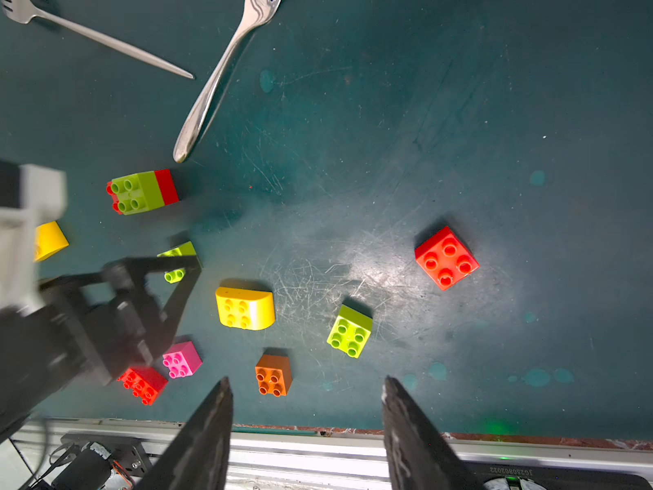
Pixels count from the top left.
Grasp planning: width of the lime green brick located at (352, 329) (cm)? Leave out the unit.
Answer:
3.1
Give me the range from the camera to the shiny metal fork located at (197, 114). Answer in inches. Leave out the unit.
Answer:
9.6
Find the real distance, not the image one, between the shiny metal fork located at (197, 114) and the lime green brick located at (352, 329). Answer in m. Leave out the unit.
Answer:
0.224
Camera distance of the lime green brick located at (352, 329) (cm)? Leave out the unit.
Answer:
24.2
